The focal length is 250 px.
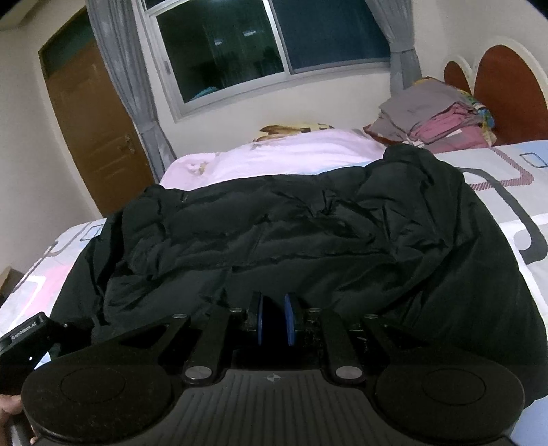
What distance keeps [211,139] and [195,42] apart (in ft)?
2.510

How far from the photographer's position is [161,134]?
160.0cm

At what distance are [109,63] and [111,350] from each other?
2.012 m

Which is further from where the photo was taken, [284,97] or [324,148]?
[284,97]

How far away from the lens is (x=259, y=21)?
1254 mm

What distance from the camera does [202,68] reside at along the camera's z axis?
57.49 inches

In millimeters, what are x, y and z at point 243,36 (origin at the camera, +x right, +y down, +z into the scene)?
(-219, -1362, 1330)

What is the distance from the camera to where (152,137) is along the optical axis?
1.562 metres

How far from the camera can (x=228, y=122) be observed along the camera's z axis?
1.643 m

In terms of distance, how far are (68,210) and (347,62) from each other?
8.448 feet

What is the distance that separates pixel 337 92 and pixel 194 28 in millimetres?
1121

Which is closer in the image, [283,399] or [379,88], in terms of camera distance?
[283,399]

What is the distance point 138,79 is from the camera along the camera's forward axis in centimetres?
132.9

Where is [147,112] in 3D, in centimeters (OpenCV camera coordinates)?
(-90.4, -88.3, 147.7)

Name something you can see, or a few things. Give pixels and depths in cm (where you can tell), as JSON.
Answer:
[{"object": "brown door", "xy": [96, 137], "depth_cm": 162.2}, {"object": "bed", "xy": [506, 178]}, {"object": "black jacket", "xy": [308, 233]}, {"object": "headboard", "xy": [506, 96]}, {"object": "pink blanket", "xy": [274, 157], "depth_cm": 70.3}]

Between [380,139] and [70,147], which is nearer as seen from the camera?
[380,139]

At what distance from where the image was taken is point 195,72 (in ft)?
4.837

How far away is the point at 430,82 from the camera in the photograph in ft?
3.780
